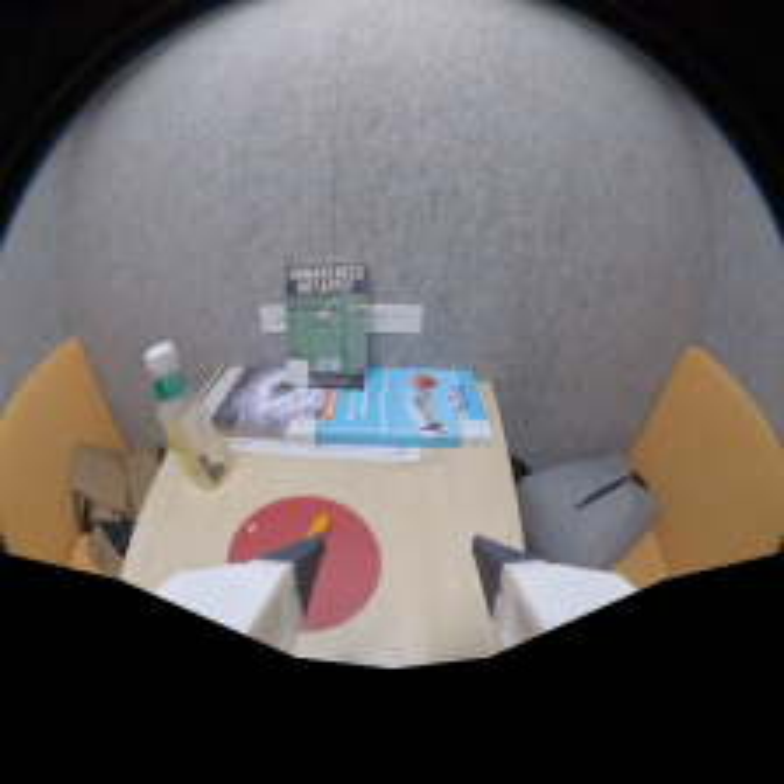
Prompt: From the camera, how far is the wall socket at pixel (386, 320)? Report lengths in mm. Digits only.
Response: 523

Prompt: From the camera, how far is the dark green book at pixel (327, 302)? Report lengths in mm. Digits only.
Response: 474

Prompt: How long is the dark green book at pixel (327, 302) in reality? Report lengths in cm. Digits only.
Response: 20.0

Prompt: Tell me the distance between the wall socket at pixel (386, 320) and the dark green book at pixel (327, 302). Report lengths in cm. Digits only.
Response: 10.9

